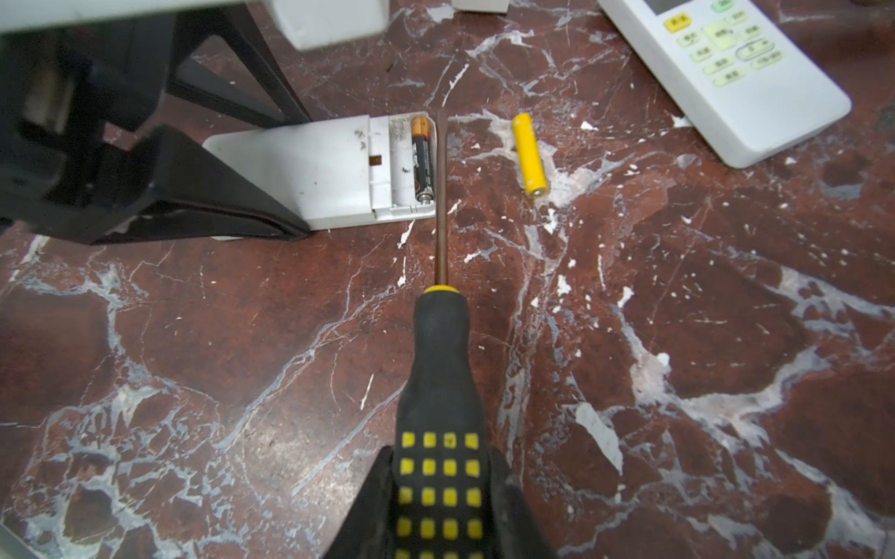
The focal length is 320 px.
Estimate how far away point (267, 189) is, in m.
0.16
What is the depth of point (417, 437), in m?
0.07
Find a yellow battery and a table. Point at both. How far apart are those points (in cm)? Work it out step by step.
Yellow battery: at (530, 155), depth ≈ 16.3 cm
Table: at (678, 339), depth ≈ 14.1 cm
Difference across the image ≈ 10.4 cm
Depth difference = 16.3 - 14.1 = 2.2 cm
Distance = √(difference across the image² + depth difference²) = √(10.4² + 2.2²) = 10.6 cm
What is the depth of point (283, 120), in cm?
16.8
